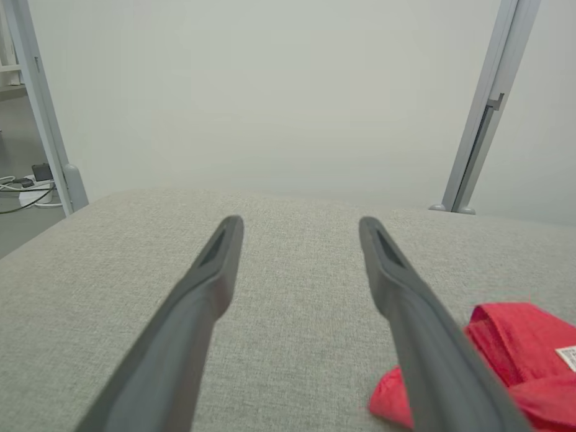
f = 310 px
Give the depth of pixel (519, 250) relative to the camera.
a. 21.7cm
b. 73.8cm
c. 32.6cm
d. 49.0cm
c.
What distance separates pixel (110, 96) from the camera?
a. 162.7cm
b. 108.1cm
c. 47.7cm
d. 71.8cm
d.
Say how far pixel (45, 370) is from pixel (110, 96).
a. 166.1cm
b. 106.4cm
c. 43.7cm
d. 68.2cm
d.
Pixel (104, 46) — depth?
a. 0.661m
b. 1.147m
a.
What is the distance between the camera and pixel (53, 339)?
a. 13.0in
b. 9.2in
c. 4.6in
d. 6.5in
b.
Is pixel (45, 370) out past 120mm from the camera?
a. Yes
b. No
a.
